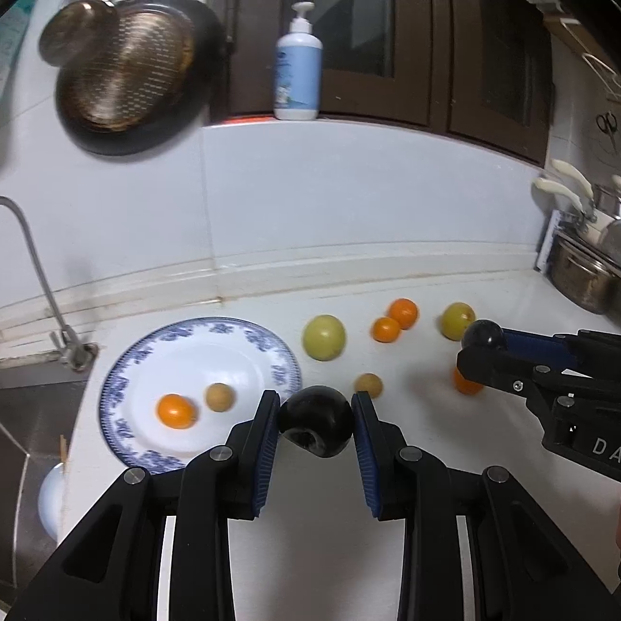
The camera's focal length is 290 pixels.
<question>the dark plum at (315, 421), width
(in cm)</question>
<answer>3.0 centimetres</answer>
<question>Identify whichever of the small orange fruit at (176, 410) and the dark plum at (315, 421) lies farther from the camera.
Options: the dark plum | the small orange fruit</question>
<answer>the small orange fruit</answer>
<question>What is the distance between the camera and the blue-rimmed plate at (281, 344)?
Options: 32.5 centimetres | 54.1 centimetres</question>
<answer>32.5 centimetres</answer>
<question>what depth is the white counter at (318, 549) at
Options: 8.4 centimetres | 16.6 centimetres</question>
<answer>16.6 centimetres</answer>
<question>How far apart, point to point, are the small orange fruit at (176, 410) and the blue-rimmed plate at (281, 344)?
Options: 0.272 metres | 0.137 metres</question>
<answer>0.137 metres</answer>
